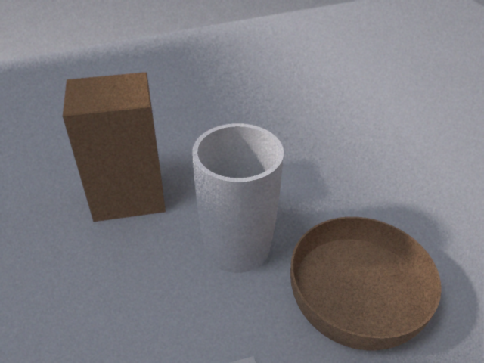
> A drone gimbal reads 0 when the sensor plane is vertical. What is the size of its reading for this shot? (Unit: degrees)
43
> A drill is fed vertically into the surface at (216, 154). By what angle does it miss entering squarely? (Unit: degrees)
90
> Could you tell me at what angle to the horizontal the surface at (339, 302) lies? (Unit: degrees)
0
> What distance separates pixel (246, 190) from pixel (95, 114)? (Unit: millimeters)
113
